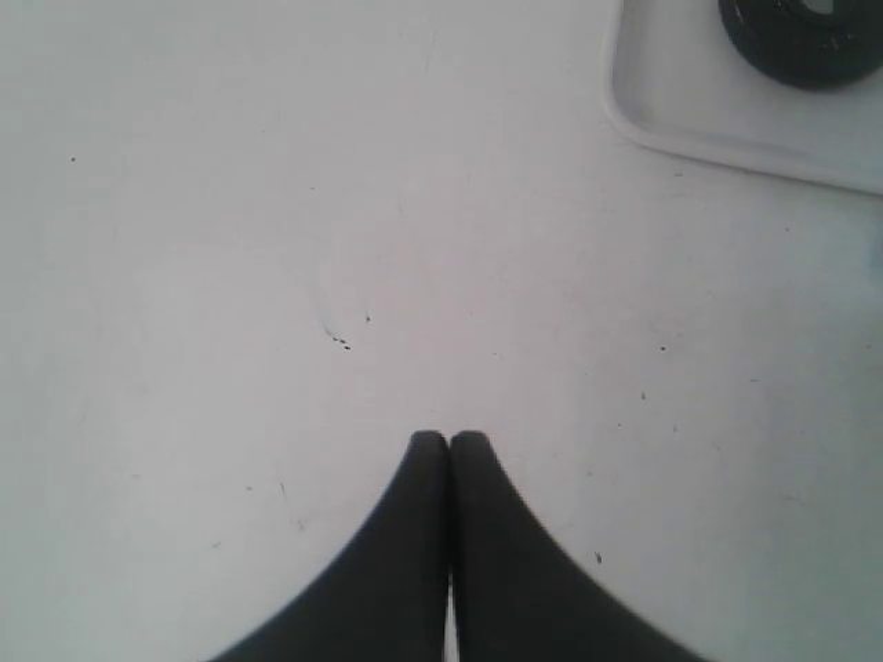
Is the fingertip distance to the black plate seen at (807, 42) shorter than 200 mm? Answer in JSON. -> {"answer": false}
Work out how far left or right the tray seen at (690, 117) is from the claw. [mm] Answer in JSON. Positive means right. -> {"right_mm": 123}
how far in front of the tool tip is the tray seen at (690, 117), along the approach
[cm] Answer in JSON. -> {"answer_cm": 25.0}
